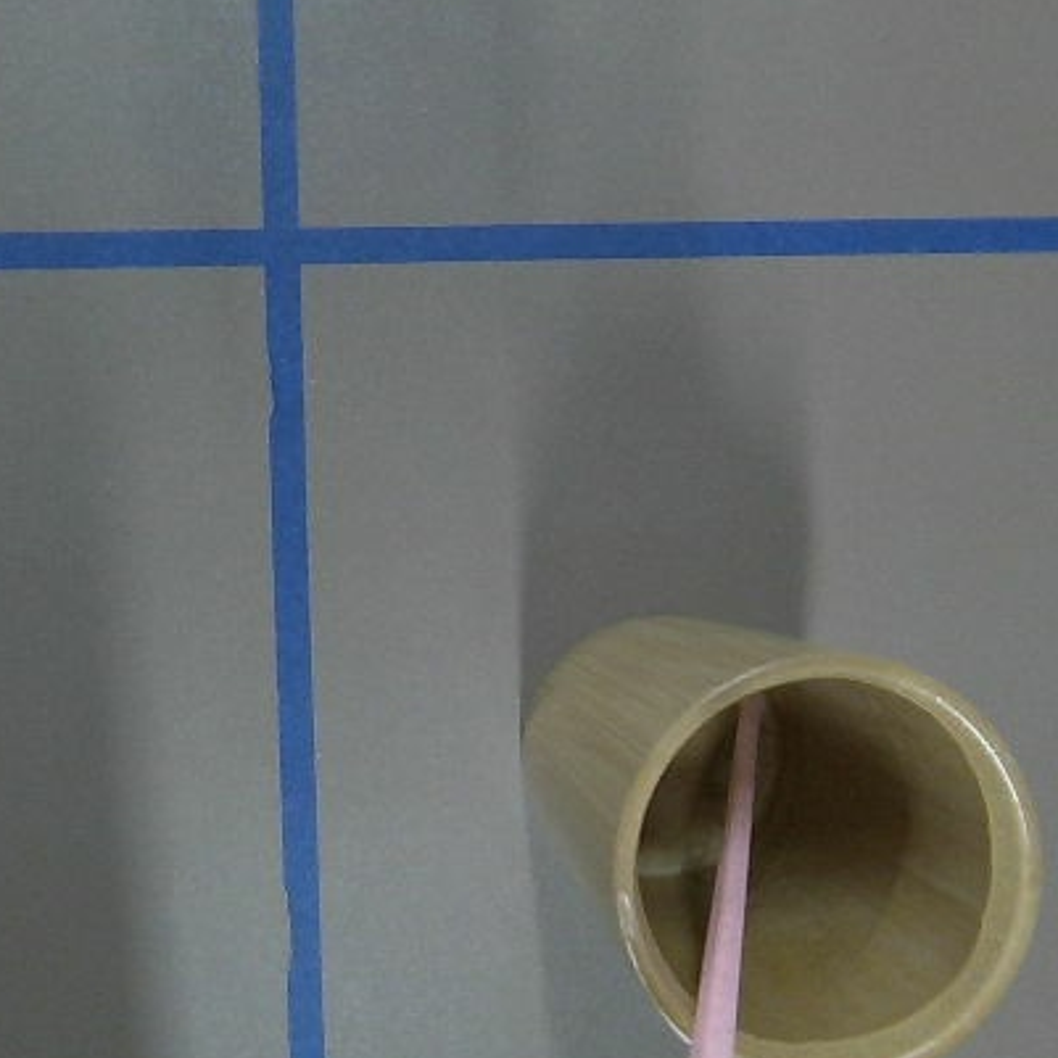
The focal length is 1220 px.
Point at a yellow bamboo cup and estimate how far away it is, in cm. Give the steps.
Pixel: (895, 995)
Edge pixels: (620, 931), (980, 720)
Size in pixels = √((980 − 620)² + (931 − 720)²) = 417 px
Physical size ≈ 7.7 cm
Depth = focal length × physical size ÷ size in pixels = 1220 × 7.7 ÷ 417 = 22.5 cm
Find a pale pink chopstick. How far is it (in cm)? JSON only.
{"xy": [726, 995], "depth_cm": 22.5}
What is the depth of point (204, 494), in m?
0.338
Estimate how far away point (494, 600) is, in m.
0.345
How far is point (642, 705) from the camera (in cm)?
24.7
